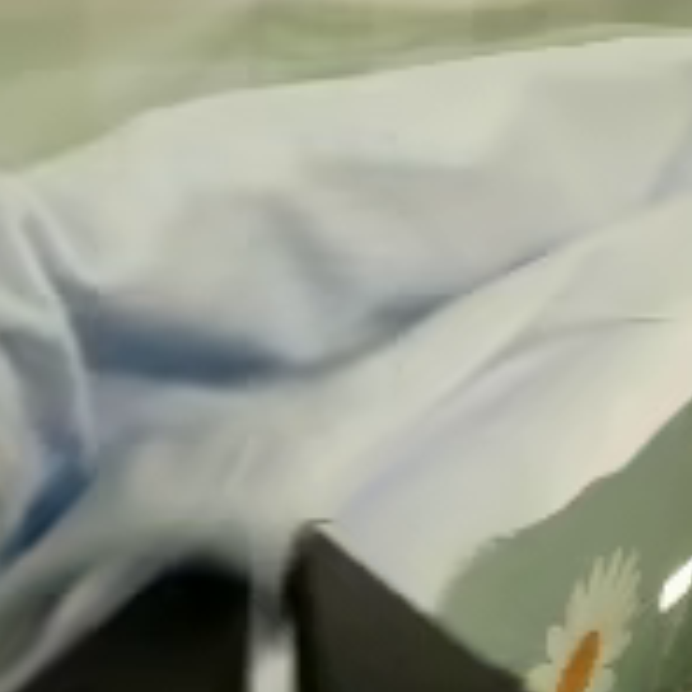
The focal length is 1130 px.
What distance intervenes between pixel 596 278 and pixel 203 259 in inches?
7.67

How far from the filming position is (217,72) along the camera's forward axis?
0.212 m

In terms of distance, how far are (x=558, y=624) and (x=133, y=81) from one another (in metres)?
0.338

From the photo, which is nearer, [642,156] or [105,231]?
[105,231]

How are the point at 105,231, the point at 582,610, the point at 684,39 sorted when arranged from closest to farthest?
the point at 105,231
the point at 684,39
the point at 582,610

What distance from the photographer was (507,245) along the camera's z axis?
1.090ft

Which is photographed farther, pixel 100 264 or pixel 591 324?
pixel 591 324

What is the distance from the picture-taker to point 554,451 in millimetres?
402

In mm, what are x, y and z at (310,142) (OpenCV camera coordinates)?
(-8, -44, 243)

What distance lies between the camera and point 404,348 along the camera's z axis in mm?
304

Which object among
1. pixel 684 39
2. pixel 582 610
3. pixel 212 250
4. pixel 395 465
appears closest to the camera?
pixel 212 250

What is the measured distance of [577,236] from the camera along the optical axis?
36.8 centimetres

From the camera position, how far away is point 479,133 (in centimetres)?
29.8

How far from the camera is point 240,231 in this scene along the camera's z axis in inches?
9.24

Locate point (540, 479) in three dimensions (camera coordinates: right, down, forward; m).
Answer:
(0.069, 0.047, 0.401)

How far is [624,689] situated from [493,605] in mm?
212

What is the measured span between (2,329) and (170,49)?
0.058m

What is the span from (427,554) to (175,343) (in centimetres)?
15.2

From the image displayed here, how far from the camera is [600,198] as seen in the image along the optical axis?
0.371m

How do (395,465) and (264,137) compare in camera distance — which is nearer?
(264,137)

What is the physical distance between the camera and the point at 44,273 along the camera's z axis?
19.5cm

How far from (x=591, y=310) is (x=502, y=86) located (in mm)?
116

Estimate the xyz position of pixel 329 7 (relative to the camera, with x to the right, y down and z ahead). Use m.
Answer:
(-0.003, -0.068, 0.229)
